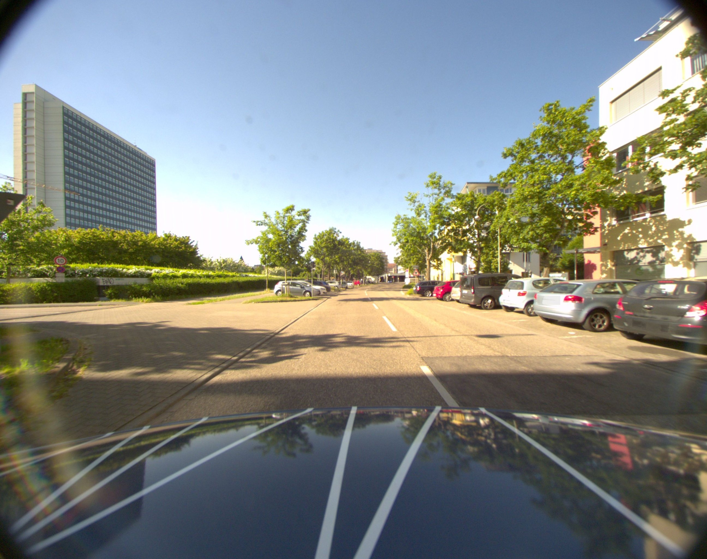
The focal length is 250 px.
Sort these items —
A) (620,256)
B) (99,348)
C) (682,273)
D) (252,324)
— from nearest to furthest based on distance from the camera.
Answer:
(99,348)
(252,324)
(682,273)
(620,256)

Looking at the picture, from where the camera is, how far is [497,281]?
12.1 metres

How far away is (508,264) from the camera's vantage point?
40.3 metres

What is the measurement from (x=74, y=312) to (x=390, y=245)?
2534 centimetres

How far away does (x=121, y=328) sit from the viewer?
8.10 m

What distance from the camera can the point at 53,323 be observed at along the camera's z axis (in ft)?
29.5

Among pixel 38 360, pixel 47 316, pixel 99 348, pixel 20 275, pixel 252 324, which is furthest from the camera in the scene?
pixel 20 275

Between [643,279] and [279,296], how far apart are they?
79.5ft

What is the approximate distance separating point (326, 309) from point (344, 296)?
33.5ft

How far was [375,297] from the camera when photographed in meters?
24.8

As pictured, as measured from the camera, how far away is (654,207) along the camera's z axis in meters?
14.6

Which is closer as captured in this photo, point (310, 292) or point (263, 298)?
point (263, 298)

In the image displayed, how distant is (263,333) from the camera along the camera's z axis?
8.13 metres

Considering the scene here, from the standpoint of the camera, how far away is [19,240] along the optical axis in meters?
15.3

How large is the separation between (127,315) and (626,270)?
28.4 meters

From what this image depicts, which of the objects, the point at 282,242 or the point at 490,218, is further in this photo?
the point at 490,218

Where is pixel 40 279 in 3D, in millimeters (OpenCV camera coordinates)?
(-22397, -236, 17682)

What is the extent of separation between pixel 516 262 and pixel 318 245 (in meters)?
37.2

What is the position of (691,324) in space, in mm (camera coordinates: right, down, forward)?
(6191, 777, 4573)

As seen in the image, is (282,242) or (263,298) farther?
(263,298)

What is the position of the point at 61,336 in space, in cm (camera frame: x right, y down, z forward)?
(-824, 151, 696)

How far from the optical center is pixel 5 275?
1595 centimetres

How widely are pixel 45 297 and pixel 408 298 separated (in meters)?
25.7
